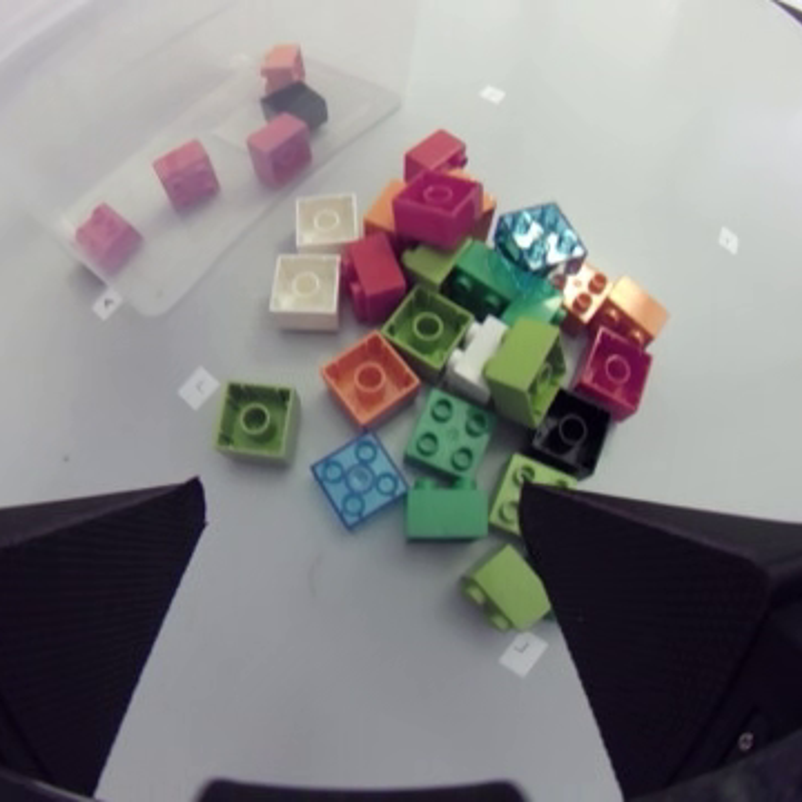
1. Jaw opening for the red duplo brick @ (x=373, y=277), in metres?
Maybe 0.027 meters.
2. Tell me the distance between the camera and the lime green brick @ (x=502, y=587). Report lengths in metres.
Roughly 0.173 meters from the viewpoint.
3. How long does the red duplo brick @ (x=373, y=277) measure from end to end, in metres?
0.038 meters, roughly.
4. I'd like to know which is nearer the camera: the red duplo brick @ (x=373, y=277) or the container.
the container
5. What distance is there between the lime green brick @ (x=502, y=587) and the red duplo brick @ (x=373, y=277), in metres?
roughly 0.143 meters
